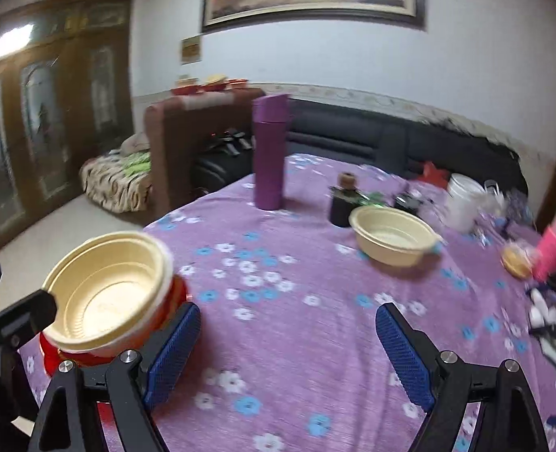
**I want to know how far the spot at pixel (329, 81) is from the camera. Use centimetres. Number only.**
156.6

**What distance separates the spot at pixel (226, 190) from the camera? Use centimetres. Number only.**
54.9

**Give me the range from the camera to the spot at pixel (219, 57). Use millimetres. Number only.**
1863

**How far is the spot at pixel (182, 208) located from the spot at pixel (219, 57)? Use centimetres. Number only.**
210.8

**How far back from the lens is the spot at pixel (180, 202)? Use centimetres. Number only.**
148.3

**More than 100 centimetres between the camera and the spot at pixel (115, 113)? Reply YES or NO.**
YES

